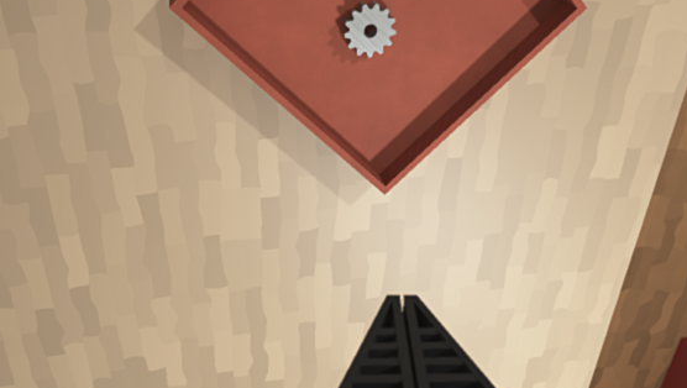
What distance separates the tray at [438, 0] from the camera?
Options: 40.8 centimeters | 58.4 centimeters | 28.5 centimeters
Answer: 40.8 centimeters
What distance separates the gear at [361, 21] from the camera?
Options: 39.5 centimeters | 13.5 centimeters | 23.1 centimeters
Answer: 39.5 centimeters
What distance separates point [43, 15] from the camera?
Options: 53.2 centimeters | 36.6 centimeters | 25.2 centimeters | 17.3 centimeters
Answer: 36.6 centimeters
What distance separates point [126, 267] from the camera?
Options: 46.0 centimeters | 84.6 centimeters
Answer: 46.0 centimeters
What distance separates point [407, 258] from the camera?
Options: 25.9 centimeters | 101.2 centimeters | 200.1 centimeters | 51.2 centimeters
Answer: 51.2 centimeters
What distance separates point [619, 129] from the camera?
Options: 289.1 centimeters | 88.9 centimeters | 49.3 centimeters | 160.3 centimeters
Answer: 49.3 centimeters
